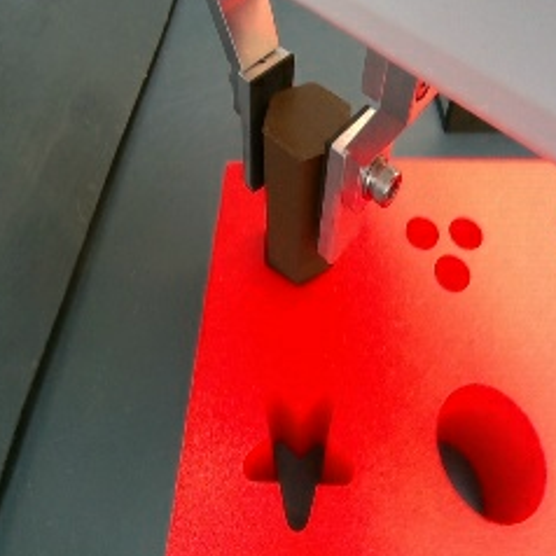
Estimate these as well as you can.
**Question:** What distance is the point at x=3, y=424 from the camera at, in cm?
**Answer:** The depth is 17.4cm.

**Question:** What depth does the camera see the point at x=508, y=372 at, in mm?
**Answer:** It's roughly 138mm from the lens.

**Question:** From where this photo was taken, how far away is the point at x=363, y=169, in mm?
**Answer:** About 109mm from the camera.

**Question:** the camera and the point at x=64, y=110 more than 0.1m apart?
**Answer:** yes

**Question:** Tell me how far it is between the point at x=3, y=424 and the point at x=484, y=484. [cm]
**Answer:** Just about 22.4cm.

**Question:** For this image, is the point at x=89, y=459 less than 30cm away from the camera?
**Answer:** yes

